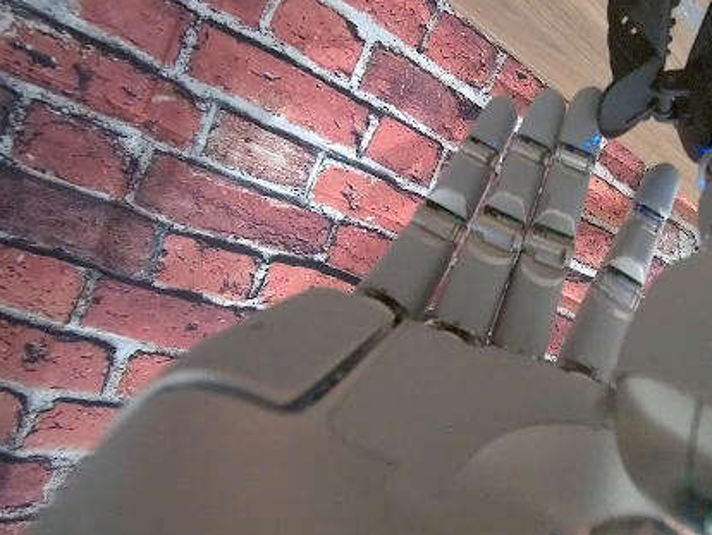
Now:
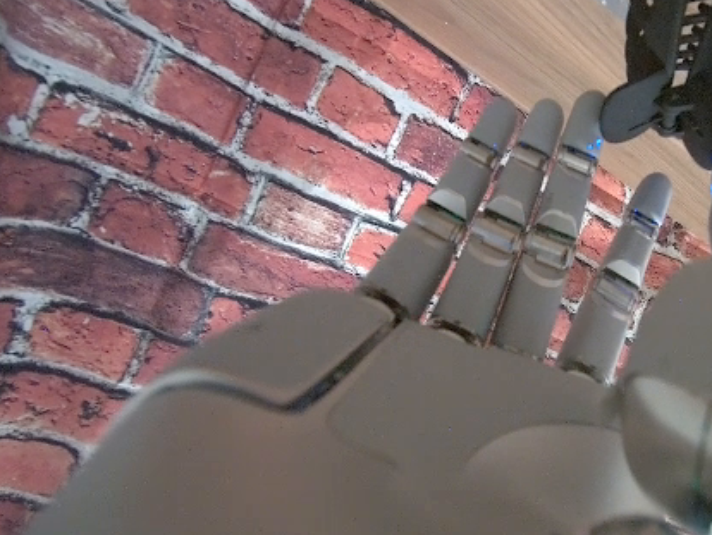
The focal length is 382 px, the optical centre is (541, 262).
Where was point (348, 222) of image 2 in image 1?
[311, 157]
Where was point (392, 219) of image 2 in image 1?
[359, 156]
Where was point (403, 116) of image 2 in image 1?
[367, 42]
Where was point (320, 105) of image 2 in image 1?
[275, 26]
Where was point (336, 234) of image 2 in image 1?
[299, 170]
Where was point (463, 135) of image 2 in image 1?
[433, 69]
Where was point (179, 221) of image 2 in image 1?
[120, 150]
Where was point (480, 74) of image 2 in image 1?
[451, 1]
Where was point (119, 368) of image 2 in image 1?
[64, 309]
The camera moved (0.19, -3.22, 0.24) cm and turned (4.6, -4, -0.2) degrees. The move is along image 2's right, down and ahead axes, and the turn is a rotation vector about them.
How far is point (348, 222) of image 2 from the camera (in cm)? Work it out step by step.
In image 1: (311, 157)
Lens distortion: small, but non-square pixels can throw off triangulation
Depth by eye ≈ 48.3 cm
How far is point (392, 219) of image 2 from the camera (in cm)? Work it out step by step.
In image 1: (359, 156)
Lens distortion: small, but non-square pixels can throw off triangulation
Depth by eye ≈ 50.8 cm
